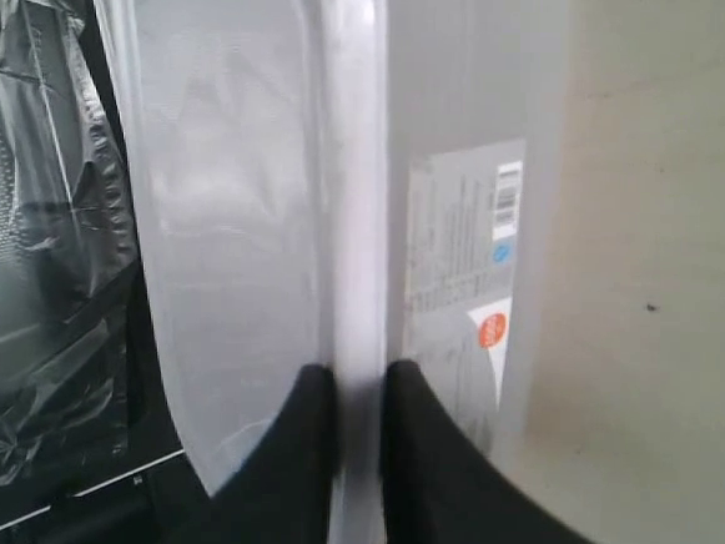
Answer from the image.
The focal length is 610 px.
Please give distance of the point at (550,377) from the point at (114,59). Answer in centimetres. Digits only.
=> 32
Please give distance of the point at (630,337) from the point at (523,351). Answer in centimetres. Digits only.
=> 3
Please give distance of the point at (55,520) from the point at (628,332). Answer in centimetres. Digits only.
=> 45
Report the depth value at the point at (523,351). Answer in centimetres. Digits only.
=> 17
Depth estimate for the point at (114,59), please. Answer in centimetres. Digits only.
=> 37
